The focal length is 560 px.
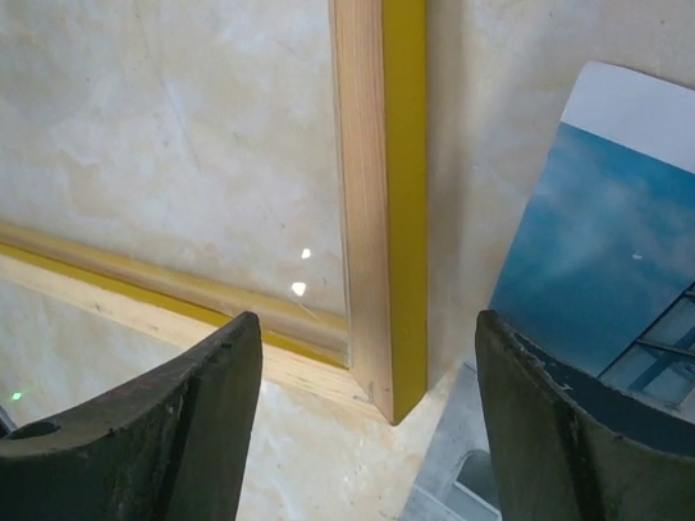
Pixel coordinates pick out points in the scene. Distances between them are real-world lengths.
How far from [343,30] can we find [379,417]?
0.108 meters

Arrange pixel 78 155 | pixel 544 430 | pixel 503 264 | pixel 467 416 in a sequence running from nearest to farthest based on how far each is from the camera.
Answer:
pixel 544 430 → pixel 503 264 → pixel 467 416 → pixel 78 155

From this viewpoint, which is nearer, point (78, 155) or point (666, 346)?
point (666, 346)

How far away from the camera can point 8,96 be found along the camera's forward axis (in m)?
0.266

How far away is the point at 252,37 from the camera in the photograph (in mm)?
168

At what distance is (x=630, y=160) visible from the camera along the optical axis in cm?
11.4

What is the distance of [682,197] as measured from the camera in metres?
0.111

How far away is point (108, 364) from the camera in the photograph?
0.295m

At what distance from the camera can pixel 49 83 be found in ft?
0.793

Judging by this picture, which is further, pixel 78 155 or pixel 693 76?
pixel 78 155

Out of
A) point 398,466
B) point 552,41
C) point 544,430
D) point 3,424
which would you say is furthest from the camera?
point 3,424

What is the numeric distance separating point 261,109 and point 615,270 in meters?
0.114

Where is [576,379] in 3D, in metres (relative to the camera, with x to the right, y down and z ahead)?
(0.041, 0.021, 0.096)

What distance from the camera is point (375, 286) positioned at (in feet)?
0.488

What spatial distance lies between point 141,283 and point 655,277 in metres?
0.201

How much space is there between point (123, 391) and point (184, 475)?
1.8 centimetres

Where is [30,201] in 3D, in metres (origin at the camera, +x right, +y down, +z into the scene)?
(-0.158, -0.030, 0.285)

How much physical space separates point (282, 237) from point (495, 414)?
96 mm

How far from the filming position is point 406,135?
5.41 inches

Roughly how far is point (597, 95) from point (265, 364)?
5.15 inches

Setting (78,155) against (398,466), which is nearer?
(398,466)

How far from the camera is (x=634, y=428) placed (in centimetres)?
7.3

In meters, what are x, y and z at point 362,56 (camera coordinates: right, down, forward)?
(0.004, -0.048, 0.129)
